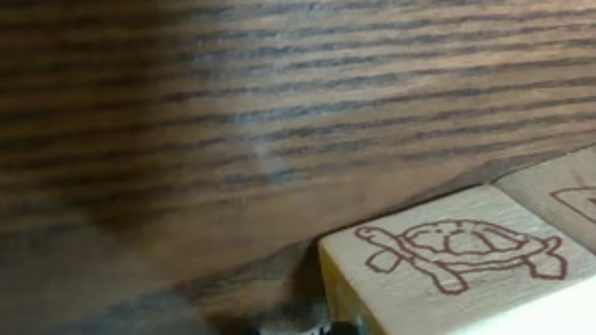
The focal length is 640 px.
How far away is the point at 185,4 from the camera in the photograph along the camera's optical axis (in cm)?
8.0

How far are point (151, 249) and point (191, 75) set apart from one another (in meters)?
0.03

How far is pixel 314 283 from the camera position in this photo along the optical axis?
0.10 meters

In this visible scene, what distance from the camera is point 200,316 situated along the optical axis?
98 mm

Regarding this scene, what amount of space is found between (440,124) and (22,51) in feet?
0.20

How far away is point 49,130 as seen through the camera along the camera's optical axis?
8.1 centimetres

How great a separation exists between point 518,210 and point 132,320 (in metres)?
0.06

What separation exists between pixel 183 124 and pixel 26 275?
0.03 meters

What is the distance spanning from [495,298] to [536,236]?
1.5 cm

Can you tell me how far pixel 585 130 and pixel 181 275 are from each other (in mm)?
71

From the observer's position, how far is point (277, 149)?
92mm

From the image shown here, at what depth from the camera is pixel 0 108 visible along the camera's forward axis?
7.8cm

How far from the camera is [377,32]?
9.0cm

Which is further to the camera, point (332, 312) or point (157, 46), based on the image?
point (332, 312)

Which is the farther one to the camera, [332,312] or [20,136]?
[332,312]

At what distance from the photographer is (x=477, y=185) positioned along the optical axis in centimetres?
10.5

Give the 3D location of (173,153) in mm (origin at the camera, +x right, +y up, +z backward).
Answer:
(-17, 2, -87)

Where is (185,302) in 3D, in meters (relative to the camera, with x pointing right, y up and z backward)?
(-0.017, -0.020, -0.097)

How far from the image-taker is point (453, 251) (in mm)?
91

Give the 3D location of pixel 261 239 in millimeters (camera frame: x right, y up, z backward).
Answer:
(-6, -11, -96)
